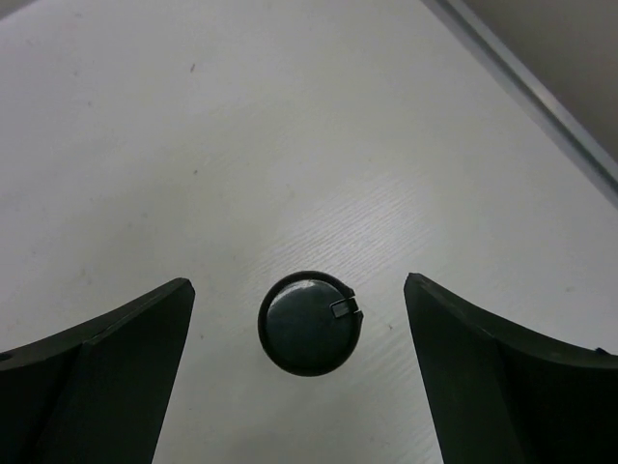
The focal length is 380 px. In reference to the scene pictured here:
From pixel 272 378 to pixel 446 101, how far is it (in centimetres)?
23.9

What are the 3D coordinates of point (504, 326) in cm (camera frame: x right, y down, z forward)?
(4.7, 2.2, 9.1)

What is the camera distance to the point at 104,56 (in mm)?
312

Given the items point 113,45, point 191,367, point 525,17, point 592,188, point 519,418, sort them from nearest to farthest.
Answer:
point 519,418 → point 191,367 → point 592,188 → point 525,17 → point 113,45

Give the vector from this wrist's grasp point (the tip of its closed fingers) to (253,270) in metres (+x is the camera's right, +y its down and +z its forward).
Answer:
(-0.035, 0.005, 0.114)

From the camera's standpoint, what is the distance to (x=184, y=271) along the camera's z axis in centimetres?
26.4

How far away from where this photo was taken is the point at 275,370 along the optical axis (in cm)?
24.6

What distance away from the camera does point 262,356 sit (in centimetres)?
24.9

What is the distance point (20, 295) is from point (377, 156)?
0.273m

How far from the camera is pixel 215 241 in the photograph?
0.882ft

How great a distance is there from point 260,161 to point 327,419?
18.2 cm

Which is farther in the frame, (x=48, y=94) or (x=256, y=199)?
(x=48, y=94)

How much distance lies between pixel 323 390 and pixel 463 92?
242 mm

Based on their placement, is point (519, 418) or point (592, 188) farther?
point (592, 188)

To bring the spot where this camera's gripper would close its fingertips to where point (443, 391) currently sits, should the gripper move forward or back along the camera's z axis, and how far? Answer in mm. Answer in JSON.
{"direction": "back", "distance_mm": 42}

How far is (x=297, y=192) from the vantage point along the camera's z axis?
10.85 inches

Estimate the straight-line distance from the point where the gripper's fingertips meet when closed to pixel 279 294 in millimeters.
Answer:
10

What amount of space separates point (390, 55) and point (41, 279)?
1.023 ft

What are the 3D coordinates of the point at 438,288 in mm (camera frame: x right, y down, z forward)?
(42, 17, 124)

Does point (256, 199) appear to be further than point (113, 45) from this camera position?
No

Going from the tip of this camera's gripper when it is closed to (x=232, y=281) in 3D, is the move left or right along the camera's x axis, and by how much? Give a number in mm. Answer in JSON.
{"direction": "left", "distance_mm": 49}

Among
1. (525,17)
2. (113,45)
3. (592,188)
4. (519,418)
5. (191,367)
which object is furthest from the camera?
(113,45)

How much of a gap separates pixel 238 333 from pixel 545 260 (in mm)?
214

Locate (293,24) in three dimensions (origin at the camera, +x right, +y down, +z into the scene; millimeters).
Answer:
(-15, -175, 314)

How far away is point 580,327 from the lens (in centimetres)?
24.6

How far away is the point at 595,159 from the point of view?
0.276 m

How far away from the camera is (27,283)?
265mm
